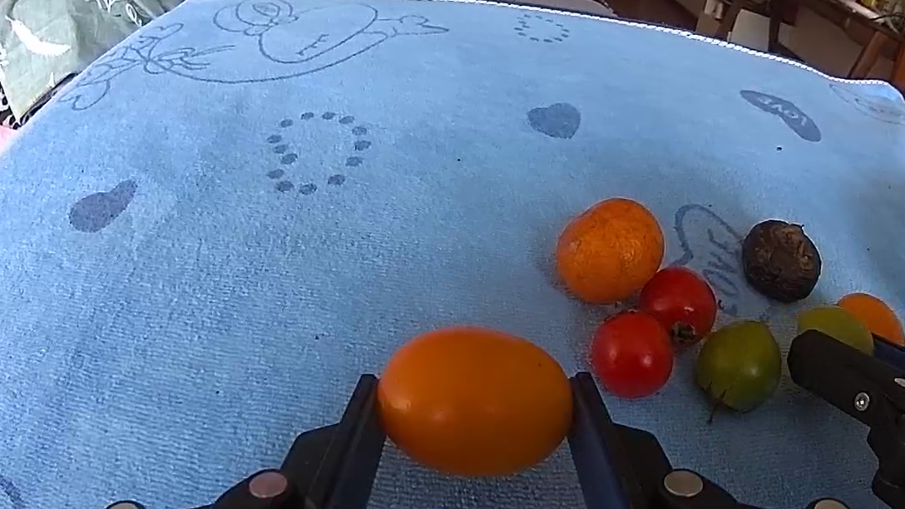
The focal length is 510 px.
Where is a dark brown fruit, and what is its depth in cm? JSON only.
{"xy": [783, 264], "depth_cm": 18.9}
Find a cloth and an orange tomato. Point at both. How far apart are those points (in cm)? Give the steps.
Cloth: at (274, 189), depth ≈ 20.6 cm
Orange tomato: at (469, 402), depth ≈ 10.0 cm
Gap across the image ≈ 10.3 cm
Depth gap = 20.6 - 10.0 = 10.6 cm
Distance = sqrt(gap across the image^2 + depth gap^2) = sqrt(10.3^2 + 10.6^2) = 14.8 cm
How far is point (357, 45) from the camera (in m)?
0.313
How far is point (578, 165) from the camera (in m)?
0.248
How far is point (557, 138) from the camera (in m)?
0.263
